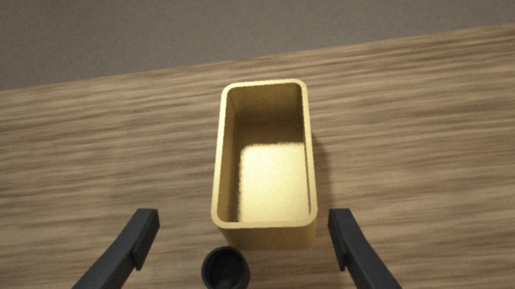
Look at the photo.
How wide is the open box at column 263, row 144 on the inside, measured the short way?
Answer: about 70mm
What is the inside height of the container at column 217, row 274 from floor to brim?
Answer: about 22mm
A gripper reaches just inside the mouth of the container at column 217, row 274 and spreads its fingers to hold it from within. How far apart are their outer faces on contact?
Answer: about 31mm
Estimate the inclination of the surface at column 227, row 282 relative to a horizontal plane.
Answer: about 0 deg
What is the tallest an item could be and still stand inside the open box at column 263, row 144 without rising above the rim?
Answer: about 57mm
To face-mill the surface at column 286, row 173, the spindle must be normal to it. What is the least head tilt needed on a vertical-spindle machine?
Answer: about 0 deg
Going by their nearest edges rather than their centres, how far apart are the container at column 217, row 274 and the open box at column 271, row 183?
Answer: about 4mm
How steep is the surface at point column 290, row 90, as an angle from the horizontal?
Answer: about 90 deg
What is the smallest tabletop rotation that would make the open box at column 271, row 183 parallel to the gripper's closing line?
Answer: about 90 deg
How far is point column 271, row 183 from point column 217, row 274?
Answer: about 95mm
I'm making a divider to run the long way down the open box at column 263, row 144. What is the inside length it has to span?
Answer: about 133mm
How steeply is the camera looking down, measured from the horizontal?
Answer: about 57 deg
